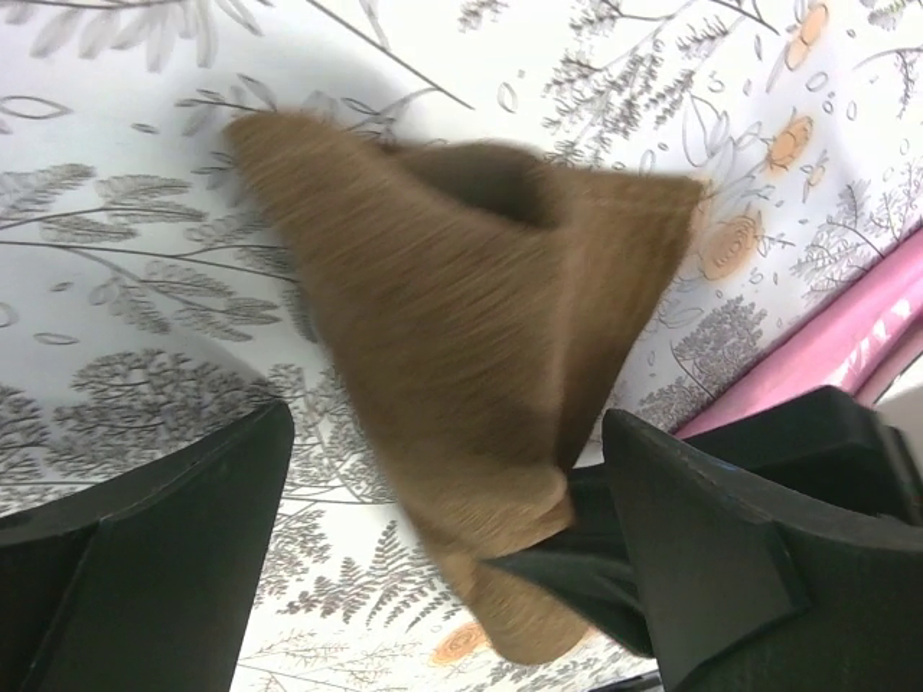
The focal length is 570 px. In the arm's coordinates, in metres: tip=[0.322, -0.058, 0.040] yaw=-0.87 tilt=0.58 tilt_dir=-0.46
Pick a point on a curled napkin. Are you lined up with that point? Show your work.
Curled napkin: at (485, 281)
Spot straight below the gripper: (444, 419)
Offset right in the picture: about 0.005 m
Offset up in the picture: about 0.044 m
Picture right, in the arm's axes = (cos(yaw), sin(yaw)) = (cos(-0.87), sin(-0.87)) = (0.645, -0.764)
Picture up, in the arm's axes = (-sin(yaw), cos(yaw)) = (0.764, 0.645)
Move = offset right * picture right + offset up * picture up = 0.005 * (0.645, -0.764) + 0.044 * (0.764, 0.645) = (0.037, 0.025) m
New position = tip + move = (0.322, -0.058) + (0.037, 0.025) = (0.359, -0.033) m
Distance to move = sqrt(0.037^2 + 0.025^2) = 0.045 m
Lined up (within 0.02 m)? 0.045 >= 0.02, so no
